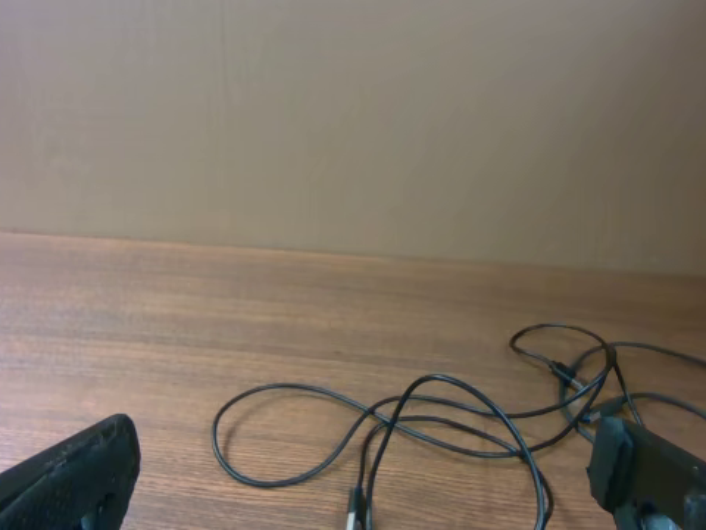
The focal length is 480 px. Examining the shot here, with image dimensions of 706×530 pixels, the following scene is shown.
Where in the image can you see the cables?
(386, 421)

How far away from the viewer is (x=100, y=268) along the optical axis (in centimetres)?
57.8

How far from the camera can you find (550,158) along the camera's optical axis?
0.556 m

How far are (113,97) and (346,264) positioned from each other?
0.345m

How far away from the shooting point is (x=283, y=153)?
59.0cm

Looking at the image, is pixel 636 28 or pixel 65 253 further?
pixel 65 253

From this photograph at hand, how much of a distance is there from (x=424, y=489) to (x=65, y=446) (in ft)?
0.895

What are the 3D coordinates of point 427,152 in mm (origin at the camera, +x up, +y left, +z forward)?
(135, -90, 570)

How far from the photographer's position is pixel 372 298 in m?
0.529

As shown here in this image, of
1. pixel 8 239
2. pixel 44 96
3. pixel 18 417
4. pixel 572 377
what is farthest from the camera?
pixel 8 239

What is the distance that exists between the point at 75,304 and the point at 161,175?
0.197 m

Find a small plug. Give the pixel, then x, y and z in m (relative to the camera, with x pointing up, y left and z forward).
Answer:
(353, 507), at (-0.148, -0.001, 0.292)

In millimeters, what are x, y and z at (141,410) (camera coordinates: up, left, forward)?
(-110, 159, 367)

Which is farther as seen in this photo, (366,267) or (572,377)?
(366,267)

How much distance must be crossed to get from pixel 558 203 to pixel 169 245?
0.505 m

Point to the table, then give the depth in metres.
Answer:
[128, 324], 0.473 metres

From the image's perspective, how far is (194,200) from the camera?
0.631 m

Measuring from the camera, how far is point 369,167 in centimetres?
58.5

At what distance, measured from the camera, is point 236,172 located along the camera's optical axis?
1.997ft

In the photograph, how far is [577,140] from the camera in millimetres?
543
